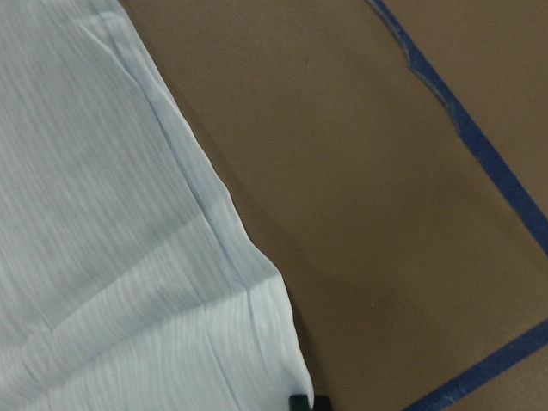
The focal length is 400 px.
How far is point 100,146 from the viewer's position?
0.718 ft

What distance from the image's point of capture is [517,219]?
0.19 meters

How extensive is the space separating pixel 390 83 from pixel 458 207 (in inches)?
2.74

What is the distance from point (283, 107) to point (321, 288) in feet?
0.31

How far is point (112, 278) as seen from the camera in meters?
0.22

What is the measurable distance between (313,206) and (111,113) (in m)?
0.12

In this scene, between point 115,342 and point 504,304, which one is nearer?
point 504,304

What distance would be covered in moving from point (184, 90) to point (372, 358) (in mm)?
169

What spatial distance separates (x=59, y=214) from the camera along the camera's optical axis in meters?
0.22

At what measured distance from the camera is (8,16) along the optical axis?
227 millimetres

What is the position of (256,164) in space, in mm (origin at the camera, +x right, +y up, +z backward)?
(-9, 21, -208)

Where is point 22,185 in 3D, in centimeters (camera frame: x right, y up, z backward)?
(-14.2, 1.1, -22.5)

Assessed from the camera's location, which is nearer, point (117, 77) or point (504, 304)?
point (504, 304)

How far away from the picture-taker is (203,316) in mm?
202

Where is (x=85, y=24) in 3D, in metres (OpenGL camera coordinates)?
(-0.105, 0.101, -0.220)

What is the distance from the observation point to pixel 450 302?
0.19 meters

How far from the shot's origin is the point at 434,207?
19.5cm

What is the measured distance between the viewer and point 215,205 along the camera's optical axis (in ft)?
0.68

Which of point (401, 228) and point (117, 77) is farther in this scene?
point (117, 77)

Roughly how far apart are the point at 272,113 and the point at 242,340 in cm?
11.5

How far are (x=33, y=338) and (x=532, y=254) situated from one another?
0.26 metres
